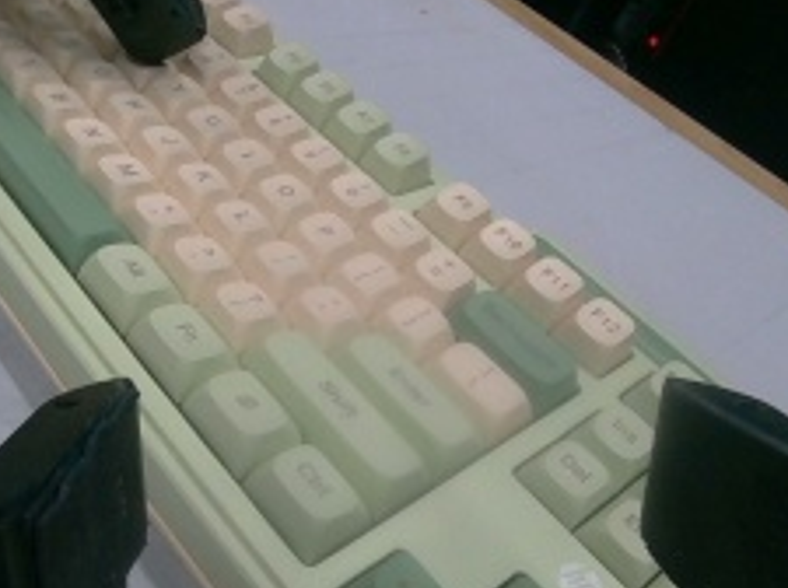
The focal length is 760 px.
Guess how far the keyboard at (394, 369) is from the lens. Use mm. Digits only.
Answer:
183
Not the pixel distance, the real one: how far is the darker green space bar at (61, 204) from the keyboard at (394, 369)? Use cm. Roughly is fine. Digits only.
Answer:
9
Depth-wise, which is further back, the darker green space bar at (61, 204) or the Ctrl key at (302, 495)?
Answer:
darker green space bar
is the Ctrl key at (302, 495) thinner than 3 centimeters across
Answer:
Yep.
